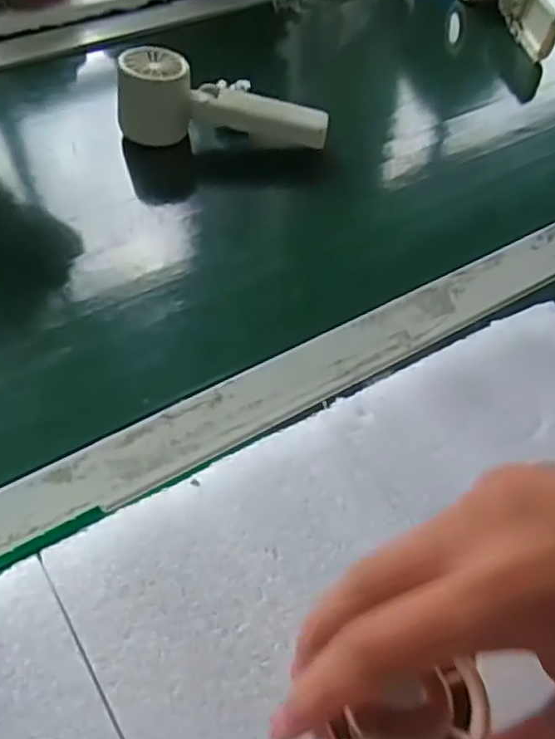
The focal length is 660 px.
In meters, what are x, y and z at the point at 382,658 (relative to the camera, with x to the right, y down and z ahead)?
(0.028, 0.077, 0.174)

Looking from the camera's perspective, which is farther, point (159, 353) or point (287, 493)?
point (159, 353)

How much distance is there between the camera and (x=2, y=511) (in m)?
0.329

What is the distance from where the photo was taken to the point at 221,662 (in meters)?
0.262

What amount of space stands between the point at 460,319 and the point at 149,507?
24.2 cm

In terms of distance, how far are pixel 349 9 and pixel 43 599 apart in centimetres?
77.6

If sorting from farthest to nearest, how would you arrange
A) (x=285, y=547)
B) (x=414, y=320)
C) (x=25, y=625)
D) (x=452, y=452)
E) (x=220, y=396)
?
(x=414, y=320)
(x=220, y=396)
(x=452, y=452)
(x=285, y=547)
(x=25, y=625)

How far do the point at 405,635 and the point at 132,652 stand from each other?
0.135 meters

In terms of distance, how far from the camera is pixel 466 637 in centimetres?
16.5

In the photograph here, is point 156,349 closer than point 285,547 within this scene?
No

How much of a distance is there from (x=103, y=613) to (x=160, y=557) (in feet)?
0.107

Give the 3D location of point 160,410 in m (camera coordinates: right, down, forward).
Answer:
(-0.067, 0.024, 0.378)

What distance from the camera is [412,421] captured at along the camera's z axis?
0.347 m

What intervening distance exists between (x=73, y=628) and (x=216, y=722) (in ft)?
0.226

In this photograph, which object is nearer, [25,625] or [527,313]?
[25,625]

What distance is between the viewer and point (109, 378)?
1.316 ft

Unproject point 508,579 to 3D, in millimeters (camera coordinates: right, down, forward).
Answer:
(58, 52, 164)

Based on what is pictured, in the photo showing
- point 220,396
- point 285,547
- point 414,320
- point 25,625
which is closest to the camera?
point 25,625

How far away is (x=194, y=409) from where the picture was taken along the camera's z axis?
1.244 feet

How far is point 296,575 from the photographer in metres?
0.288

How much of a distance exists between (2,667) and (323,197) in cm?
79.9

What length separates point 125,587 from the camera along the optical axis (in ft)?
0.906

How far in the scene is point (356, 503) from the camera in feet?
1.017
